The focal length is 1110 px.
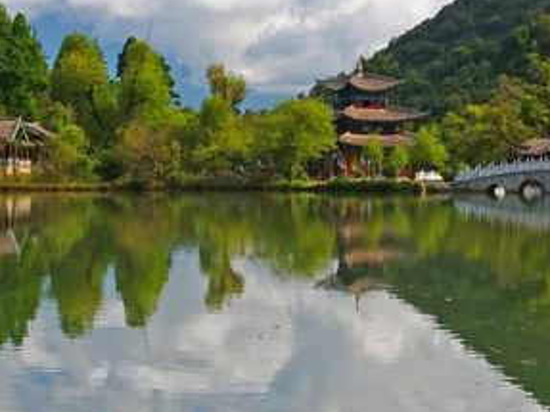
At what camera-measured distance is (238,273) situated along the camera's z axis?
2075 cm

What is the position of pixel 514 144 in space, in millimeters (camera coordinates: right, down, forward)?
(12631, -3223, 58016)

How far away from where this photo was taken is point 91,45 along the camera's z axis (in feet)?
199

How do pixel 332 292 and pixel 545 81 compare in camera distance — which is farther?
pixel 545 81

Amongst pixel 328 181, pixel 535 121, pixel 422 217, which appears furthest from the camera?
pixel 535 121

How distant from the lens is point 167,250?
81.1ft

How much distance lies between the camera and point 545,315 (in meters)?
15.6

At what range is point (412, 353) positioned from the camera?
13.0 meters

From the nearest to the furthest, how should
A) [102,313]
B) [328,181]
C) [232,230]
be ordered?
[102,313]
[232,230]
[328,181]

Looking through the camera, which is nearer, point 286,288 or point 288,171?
point 286,288

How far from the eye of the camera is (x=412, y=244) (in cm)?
2650

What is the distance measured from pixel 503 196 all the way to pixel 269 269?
102 feet

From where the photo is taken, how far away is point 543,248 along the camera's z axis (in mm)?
25407

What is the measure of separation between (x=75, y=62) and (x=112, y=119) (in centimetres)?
357

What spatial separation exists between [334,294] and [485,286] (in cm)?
266

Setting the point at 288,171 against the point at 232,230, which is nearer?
the point at 232,230

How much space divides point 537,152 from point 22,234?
34025 millimetres

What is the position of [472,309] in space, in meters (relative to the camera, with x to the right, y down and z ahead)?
(2.88, 1.51, 16.21)

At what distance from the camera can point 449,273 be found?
20569 millimetres

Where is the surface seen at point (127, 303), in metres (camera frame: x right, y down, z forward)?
(-2.19, 1.45, 16.77)

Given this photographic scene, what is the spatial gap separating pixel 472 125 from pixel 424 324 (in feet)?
150

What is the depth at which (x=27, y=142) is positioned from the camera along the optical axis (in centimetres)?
5248

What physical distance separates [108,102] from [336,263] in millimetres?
37578
